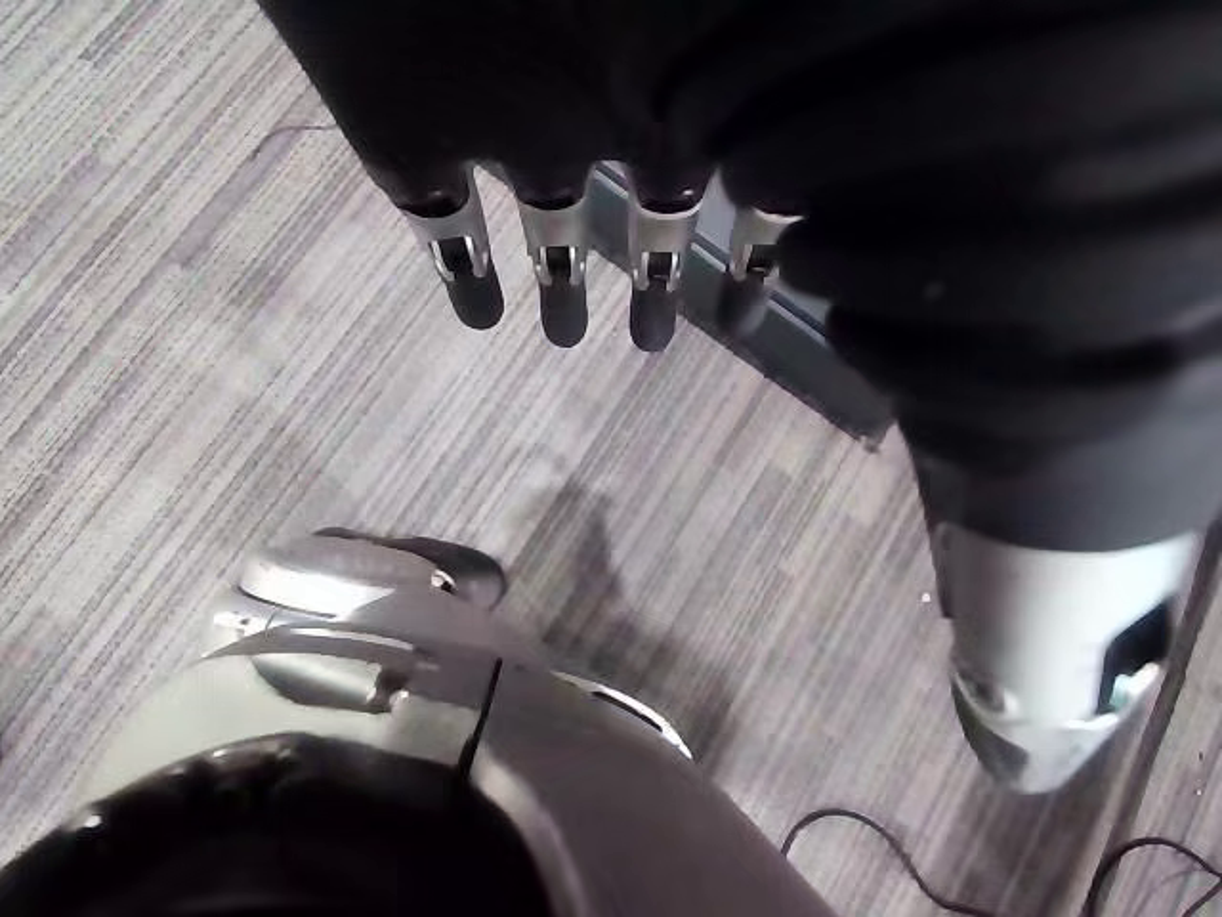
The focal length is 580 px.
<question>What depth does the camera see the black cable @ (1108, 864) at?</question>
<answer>I'd estimate 27.0 in.</answer>
